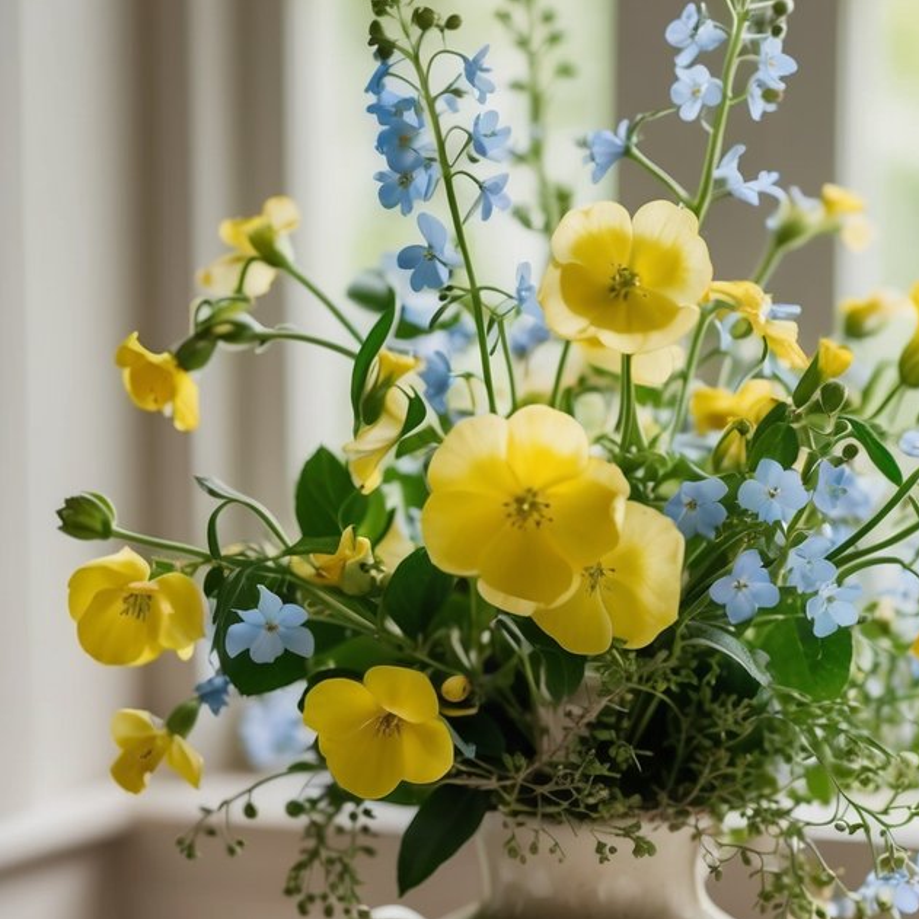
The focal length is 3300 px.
1. I'd like the distance from the camera to the green leaf seen at 370,356.
113.7 cm
2. What's the camera's distance to the yellow flower seen at 520,507?
107.0 cm
3. Is point 367,737 less than 70 cm from the camera? True or false?
false
4. What depth does the camera see point 530,474 at?
107.2 cm
